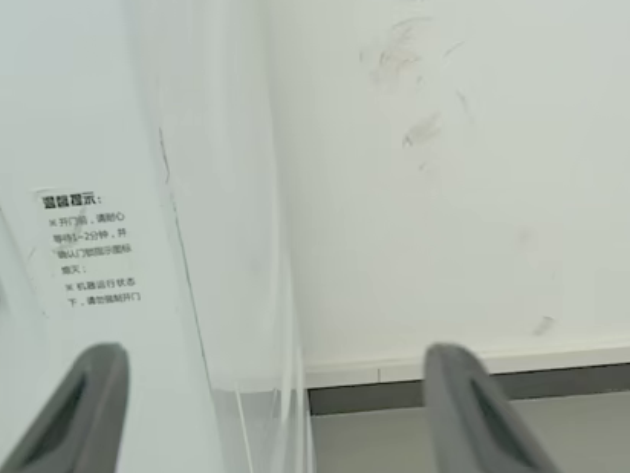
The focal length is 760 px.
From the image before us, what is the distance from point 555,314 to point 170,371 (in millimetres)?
755

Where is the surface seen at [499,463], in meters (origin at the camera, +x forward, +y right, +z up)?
(0.087, 0.021, -0.026)

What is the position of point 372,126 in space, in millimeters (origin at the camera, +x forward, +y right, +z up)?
(897, 63, 125)

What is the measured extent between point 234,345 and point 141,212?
0.121 metres

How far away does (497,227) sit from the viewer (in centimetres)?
93.2

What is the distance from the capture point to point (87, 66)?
0.861 feet

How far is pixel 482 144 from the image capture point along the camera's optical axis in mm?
900

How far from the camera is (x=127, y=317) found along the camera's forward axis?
0.973 feet

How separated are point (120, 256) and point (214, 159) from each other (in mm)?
101

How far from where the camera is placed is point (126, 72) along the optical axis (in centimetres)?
26.4

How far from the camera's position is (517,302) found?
0.963 metres

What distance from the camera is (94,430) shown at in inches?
3.52

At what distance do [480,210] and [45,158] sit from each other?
716mm

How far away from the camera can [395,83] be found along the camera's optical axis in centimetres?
88.0

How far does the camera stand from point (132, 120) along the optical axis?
270mm

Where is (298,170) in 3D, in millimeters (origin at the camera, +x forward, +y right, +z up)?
(914, -21, 77)
